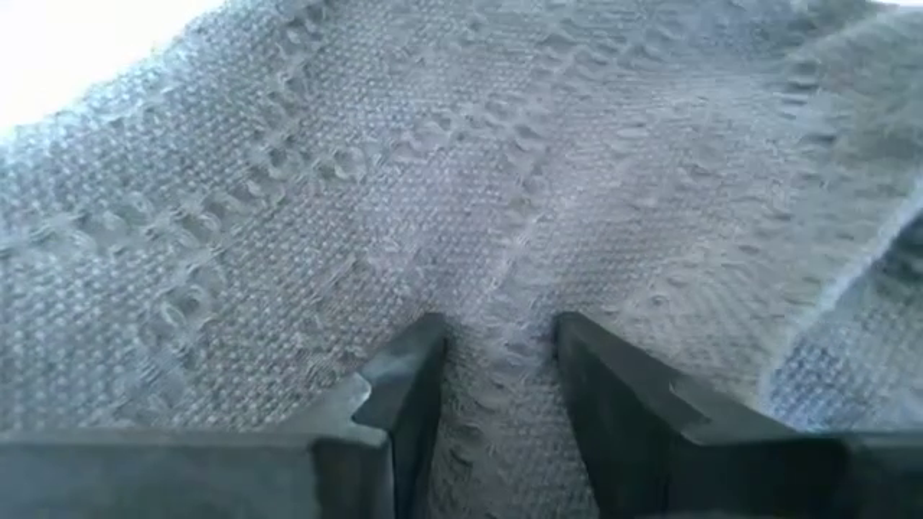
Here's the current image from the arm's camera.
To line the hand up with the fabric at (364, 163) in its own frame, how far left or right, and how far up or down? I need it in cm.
Aligning the claw with the fabric at (364, 163) in the gripper's frame takes 3.6 centimetres to the left and 3.7 centimetres up.
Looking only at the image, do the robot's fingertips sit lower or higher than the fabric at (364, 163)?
The robot's fingertips are lower in the image.
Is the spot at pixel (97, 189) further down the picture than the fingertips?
No.
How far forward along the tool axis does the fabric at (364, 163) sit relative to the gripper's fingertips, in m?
Still 0.026 metres.
